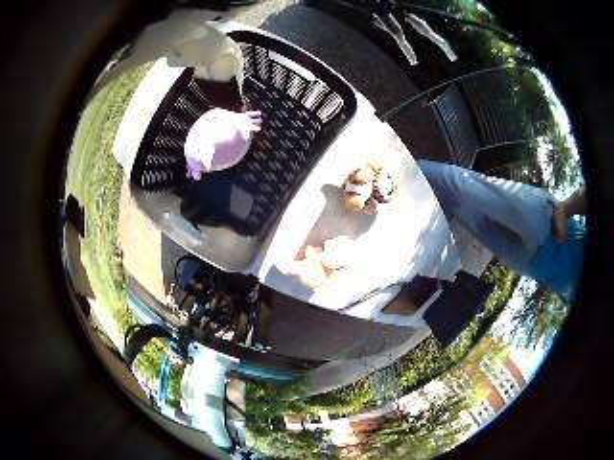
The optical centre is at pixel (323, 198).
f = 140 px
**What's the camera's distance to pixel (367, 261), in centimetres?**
About 44.9 cm

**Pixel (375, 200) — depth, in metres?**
About 0.349 m

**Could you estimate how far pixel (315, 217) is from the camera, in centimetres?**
About 36.6 cm

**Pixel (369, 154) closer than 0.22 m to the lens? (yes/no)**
No

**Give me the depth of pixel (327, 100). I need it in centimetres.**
About 24.0 cm

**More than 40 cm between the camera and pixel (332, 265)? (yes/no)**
No

